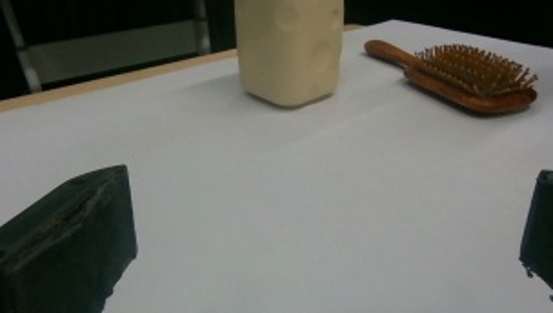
The wooden hairbrush located at (462, 75) appears at a camera distance of thirty-eight centimetres.
The point at (97, 113) appears at a camera distance of thirty-eight centimetres.
The cream square cup located at (291, 35) appears at a camera distance of thirty-four centimetres.
The point at (82, 204) appears at a camera distance of seven centimetres.
The point at (102, 224) appears at a camera distance of eight centimetres.
The point at (93, 166) appears at a camera distance of thirty centimetres.
The distance from the camera to the point at (382, 292) is nineteen centimetres.
